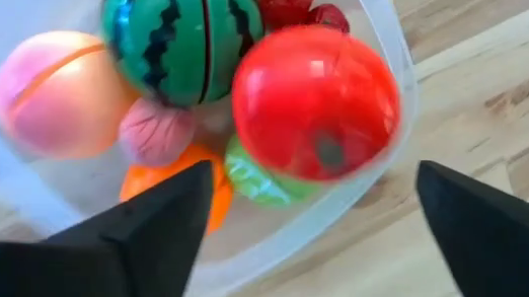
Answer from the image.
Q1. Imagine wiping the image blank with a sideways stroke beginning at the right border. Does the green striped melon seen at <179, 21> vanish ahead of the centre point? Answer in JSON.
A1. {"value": "no"}

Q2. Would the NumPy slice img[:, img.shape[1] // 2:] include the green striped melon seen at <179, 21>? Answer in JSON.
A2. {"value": "no"}

